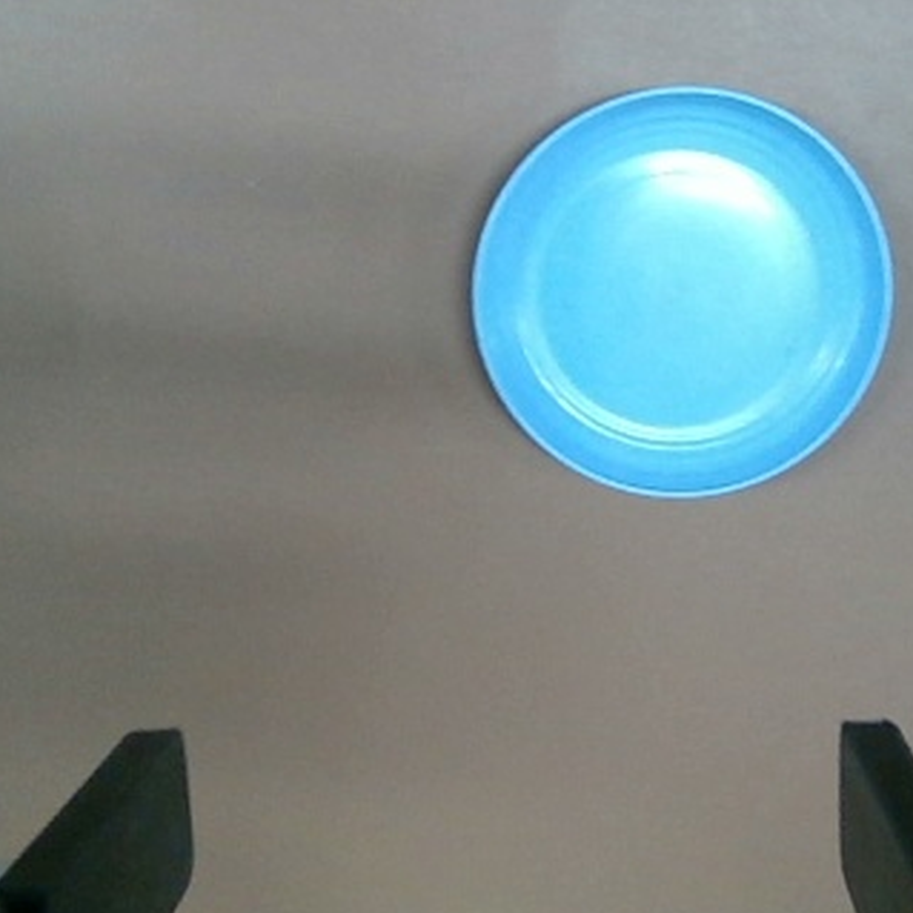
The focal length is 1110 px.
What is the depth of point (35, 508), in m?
0.573
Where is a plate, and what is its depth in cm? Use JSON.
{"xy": [685, 290], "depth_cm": 53.6}
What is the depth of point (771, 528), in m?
0.570
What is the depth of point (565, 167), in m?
0.519
